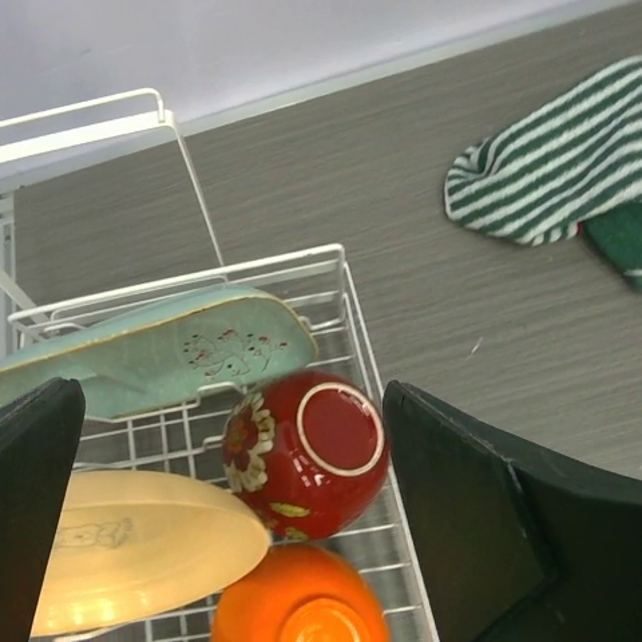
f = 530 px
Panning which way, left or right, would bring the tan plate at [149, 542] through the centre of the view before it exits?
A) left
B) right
A
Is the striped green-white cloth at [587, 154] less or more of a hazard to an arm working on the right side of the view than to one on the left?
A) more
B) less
A
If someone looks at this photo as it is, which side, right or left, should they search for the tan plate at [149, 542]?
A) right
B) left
B
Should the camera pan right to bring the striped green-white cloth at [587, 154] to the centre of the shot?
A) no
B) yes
B
